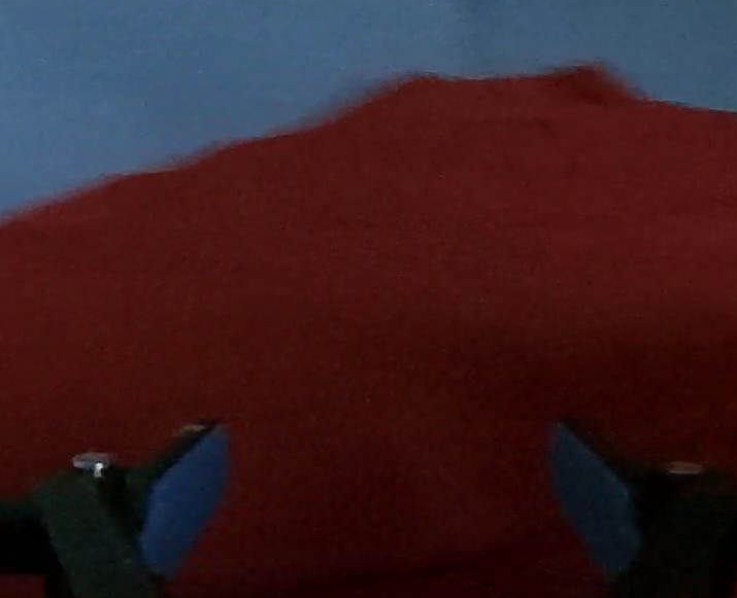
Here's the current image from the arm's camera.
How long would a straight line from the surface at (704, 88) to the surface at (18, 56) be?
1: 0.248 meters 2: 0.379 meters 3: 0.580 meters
2
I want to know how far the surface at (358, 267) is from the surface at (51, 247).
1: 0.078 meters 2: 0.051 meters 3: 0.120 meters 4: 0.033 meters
3
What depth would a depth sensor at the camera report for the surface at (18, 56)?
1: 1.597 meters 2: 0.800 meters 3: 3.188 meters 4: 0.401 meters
4
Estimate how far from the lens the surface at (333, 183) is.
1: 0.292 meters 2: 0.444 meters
1
